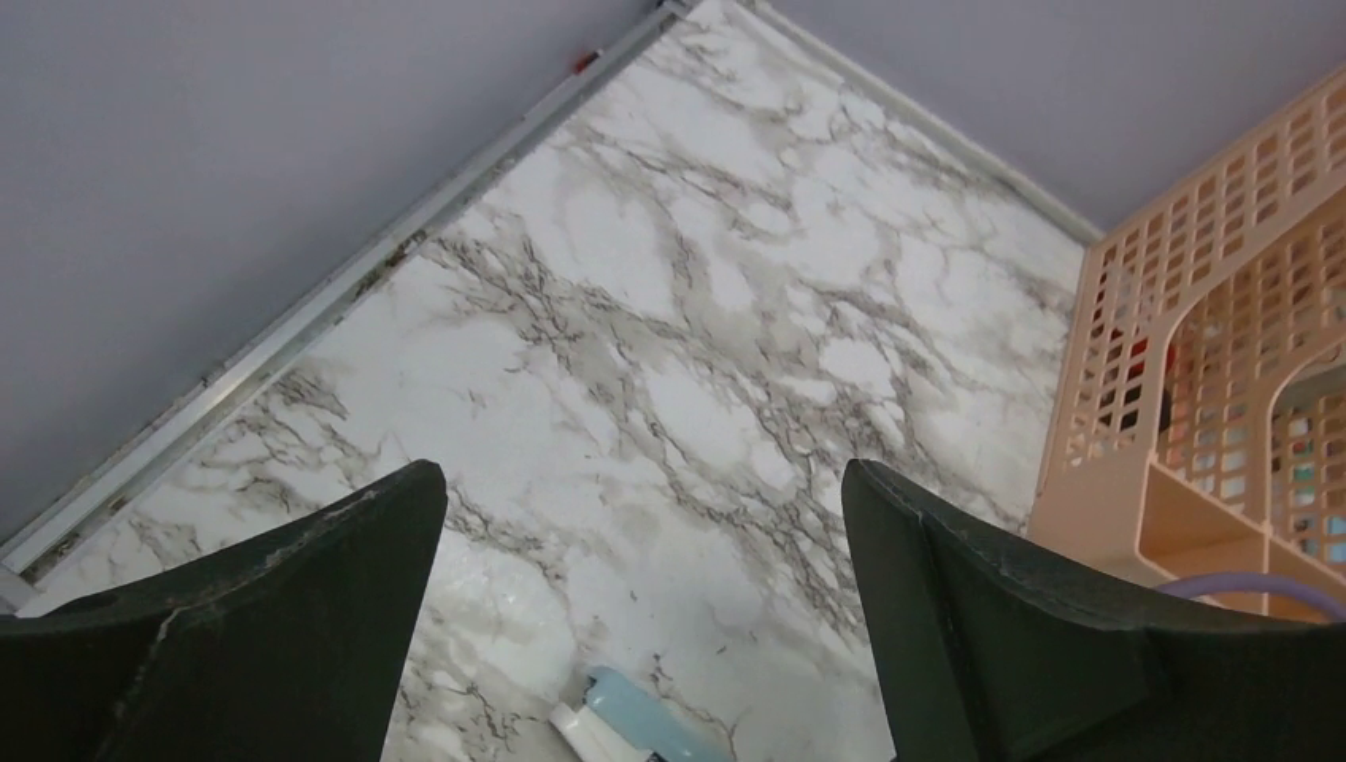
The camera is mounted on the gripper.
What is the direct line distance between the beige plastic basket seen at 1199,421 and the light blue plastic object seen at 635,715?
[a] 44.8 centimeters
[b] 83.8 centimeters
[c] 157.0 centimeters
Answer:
a
